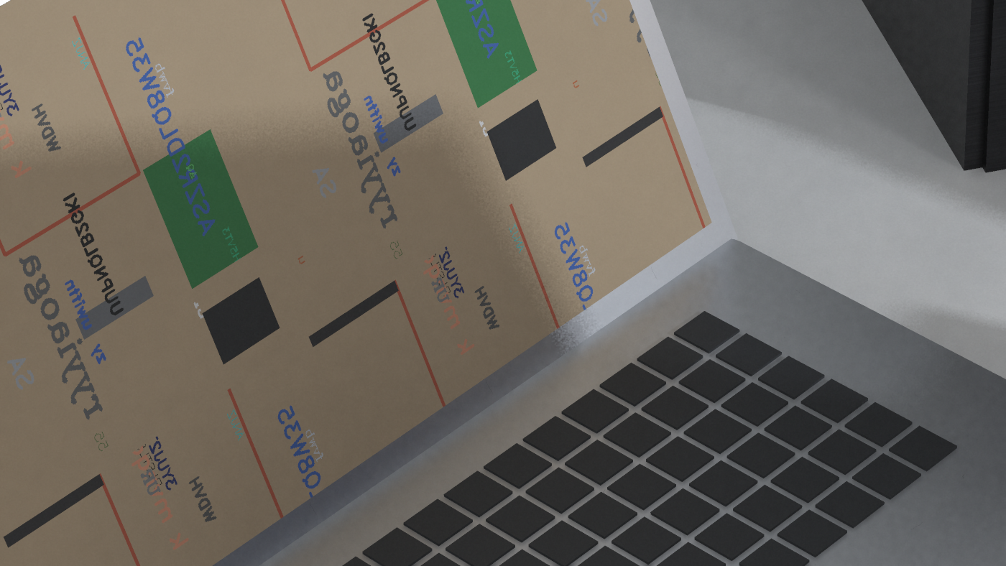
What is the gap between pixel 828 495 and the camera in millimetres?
1366

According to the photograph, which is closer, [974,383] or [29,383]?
[29,383]

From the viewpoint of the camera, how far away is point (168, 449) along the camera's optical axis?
1325 millimetres

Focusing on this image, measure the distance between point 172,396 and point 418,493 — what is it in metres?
0.098

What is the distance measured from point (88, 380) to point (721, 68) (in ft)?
1.211

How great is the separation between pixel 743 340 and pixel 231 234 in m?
0.196

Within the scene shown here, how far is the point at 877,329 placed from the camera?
4.713 feet

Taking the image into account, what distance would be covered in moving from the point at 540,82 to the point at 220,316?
155 mm

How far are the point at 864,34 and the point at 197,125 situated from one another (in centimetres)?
36.1

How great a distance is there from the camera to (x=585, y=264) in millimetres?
1436

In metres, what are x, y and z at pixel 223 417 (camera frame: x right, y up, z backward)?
(-0.090, -0.043, -1.339)

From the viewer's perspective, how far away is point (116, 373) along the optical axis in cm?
131.2

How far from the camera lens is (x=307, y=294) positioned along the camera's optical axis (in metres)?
1.360

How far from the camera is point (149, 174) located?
1.319 metres

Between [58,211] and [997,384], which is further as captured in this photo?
[997,384]

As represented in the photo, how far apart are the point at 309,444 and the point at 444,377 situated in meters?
0.060

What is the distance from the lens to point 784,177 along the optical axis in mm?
1529

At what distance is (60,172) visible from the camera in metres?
1.297

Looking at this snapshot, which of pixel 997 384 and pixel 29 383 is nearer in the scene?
pixel 29 383

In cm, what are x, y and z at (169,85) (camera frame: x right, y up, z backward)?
(-10.6, 6.2, -132.3)

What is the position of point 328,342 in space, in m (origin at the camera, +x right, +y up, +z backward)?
(-0.057, -0.019, -1.365)
